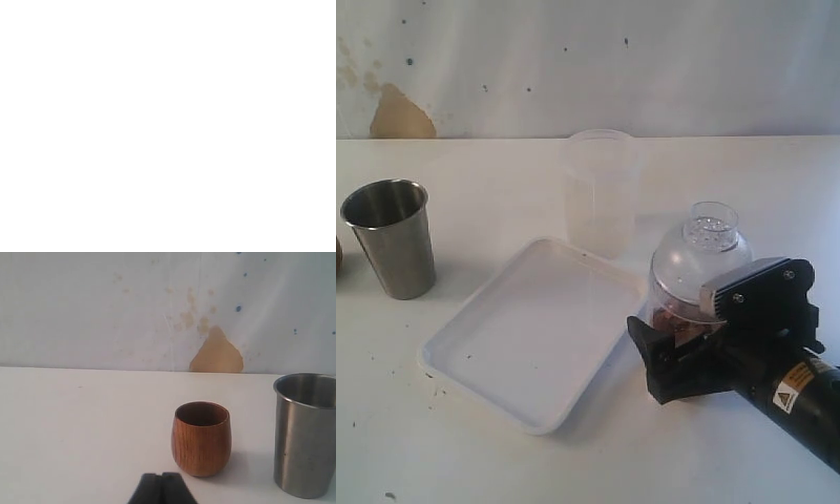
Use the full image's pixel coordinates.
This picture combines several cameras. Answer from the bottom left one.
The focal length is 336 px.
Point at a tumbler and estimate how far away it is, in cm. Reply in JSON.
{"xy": [313, 433], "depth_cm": 34.5}
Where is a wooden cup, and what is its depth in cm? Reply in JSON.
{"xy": [202, 439], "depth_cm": 39.5}
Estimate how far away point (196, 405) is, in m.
0.448
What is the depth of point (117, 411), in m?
0.577
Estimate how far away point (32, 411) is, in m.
0.580
